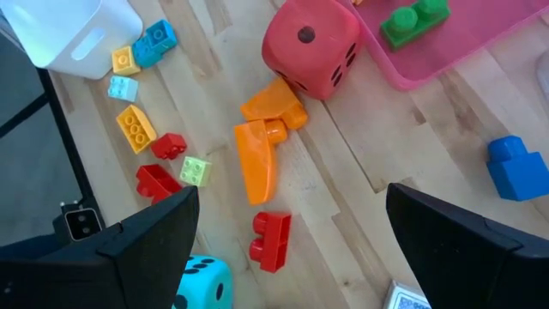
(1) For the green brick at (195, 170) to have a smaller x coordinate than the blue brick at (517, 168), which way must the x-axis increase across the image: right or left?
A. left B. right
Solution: B.
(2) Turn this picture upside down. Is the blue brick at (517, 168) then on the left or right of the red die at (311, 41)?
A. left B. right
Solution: A.
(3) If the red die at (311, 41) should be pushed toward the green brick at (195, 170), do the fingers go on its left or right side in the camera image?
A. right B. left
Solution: A.
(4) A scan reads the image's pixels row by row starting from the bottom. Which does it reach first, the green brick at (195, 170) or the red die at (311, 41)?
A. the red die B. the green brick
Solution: B.
